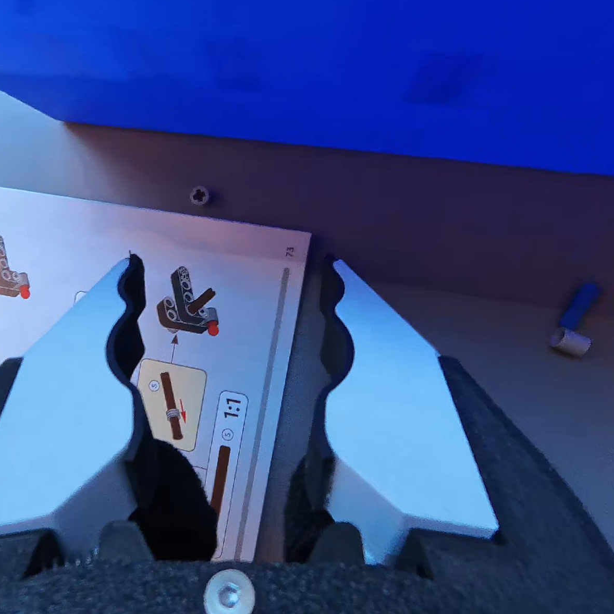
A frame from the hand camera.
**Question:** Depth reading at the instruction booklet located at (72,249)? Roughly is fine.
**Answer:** 16 centimetres

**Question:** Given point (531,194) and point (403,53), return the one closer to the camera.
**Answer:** Point (403,53)

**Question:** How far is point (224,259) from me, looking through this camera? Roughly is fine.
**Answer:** 16 centimetres

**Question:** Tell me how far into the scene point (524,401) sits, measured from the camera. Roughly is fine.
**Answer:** 16 centimetres

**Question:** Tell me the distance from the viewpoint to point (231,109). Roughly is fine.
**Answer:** 12 centimetres

